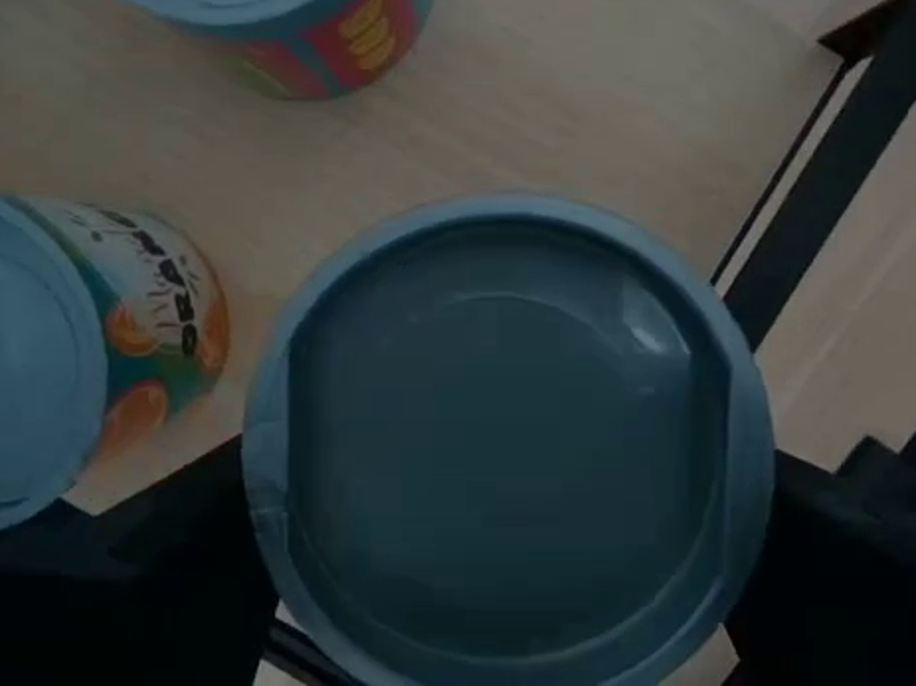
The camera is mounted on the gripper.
Quick one: fingertip distance to the silvery-blue recessed lid at column 505, row 439?
Answer:
The silvery-blue recessed lid at column 505, row 439 is 0.026m away.
